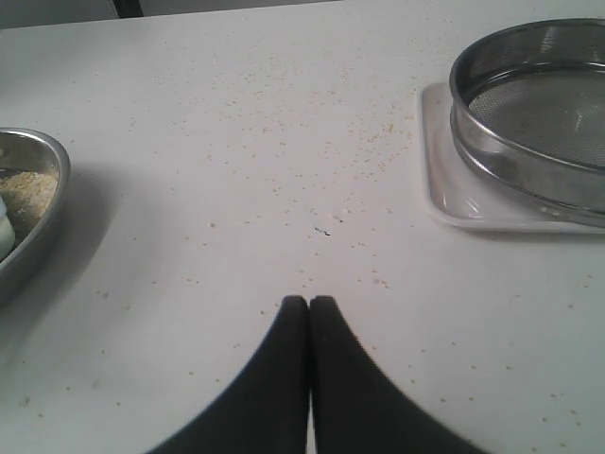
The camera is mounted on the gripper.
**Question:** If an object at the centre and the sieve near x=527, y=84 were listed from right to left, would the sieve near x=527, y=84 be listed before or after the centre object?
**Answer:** before

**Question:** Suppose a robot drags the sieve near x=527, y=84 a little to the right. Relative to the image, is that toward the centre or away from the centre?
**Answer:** away from the centre

